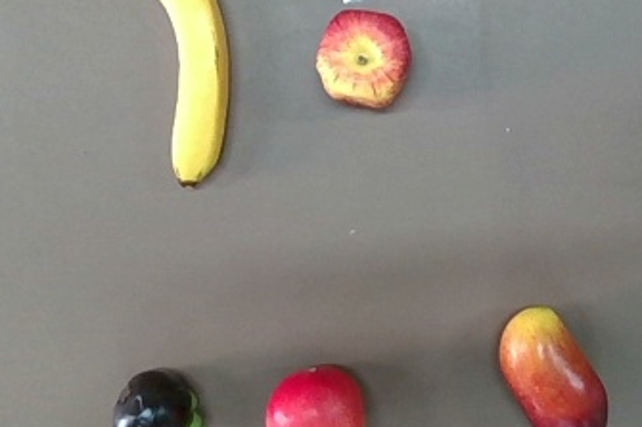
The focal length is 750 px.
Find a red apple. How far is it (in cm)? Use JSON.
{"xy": [366, 50], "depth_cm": 51.5}
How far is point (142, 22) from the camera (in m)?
0.571
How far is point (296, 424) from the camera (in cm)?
53.6
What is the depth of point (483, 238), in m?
0.584
